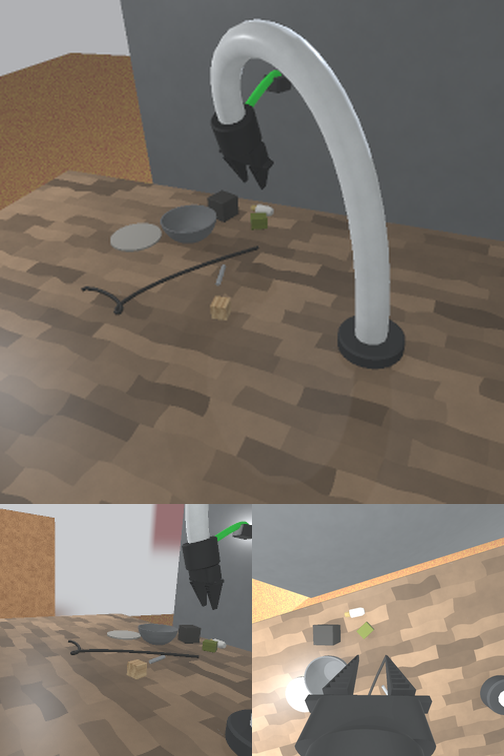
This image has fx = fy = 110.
The plug @ column 355, row 612 closer than the coaster @ column 297, row 694? Reply YES or NO. YES
the depth at the bowl @ column 322, row 673 (cm)? Depth: 26.6 cm.
How far off is the spot at column 298, row 720 from whoever took this picture (cm)? That's 28.6 cm.
camera to the spot at column 257, row 513 distance pls
Give it in cm. I'd estimate 32.3 cm.
